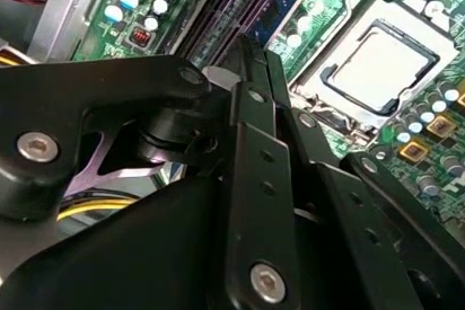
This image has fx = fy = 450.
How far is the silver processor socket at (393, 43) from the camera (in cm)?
19.3
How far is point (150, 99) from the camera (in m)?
0.105
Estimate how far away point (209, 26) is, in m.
0.190
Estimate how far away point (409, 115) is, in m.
0.209
